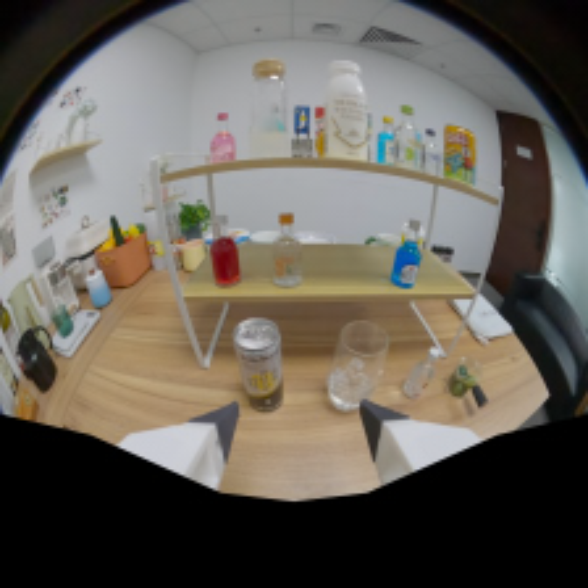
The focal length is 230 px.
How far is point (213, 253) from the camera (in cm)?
29.0
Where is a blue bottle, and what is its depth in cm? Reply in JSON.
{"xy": [408, 261], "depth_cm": 29.1}
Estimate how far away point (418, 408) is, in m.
0.30
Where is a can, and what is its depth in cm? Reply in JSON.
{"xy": [255, 342], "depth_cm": 24.5}
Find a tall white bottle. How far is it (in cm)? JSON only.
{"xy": [345, 129], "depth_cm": 20.0}
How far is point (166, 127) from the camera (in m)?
1.13
